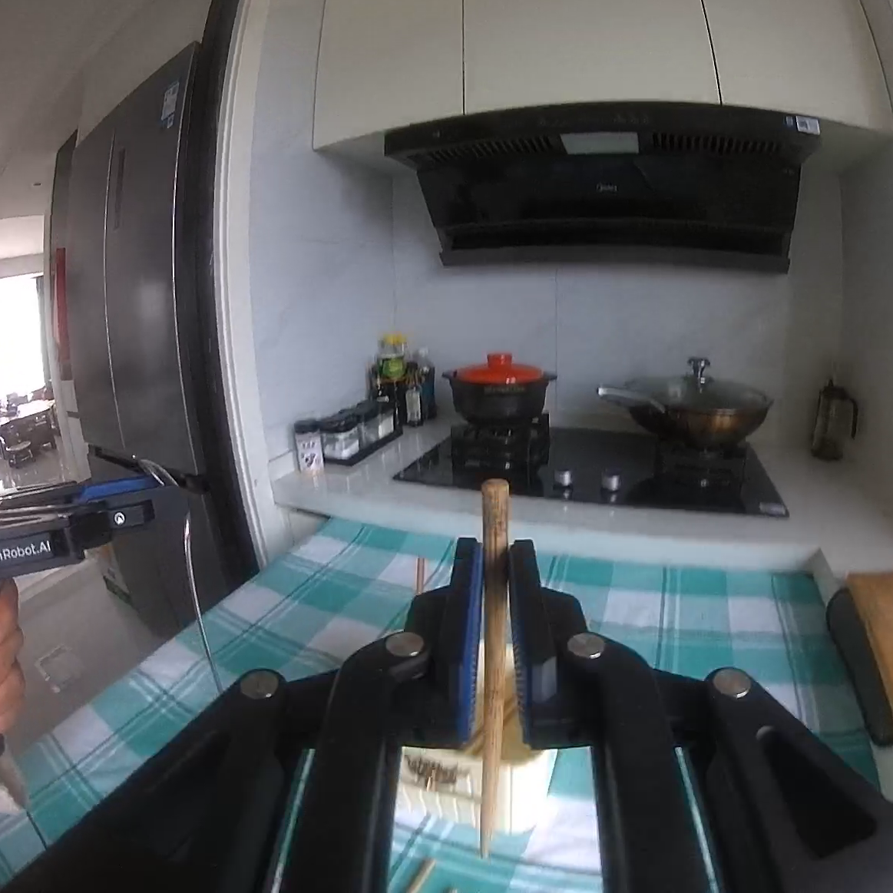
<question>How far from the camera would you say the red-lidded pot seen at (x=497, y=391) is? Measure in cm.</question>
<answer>Maybe 96.0 centimetres.</answer>
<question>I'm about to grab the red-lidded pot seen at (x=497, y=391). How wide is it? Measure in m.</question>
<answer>roughly 0.204 metres</answer>
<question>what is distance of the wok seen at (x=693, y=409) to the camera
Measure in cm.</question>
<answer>Approximately 77.9 centimetres.</answer>
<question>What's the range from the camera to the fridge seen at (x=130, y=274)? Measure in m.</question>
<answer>0.868 metres or so.</answer>
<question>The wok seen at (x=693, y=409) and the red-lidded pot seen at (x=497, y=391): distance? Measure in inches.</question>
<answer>Just about 15.4 inches.</answer>
